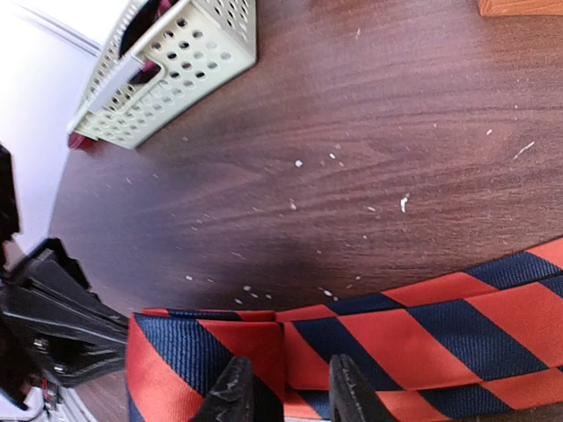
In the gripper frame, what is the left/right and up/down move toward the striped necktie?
0.067 m to the right, 0.004 m up
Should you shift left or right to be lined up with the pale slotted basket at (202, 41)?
left
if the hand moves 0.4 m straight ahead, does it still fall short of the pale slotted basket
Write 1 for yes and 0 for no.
0
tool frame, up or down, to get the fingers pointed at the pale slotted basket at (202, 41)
up
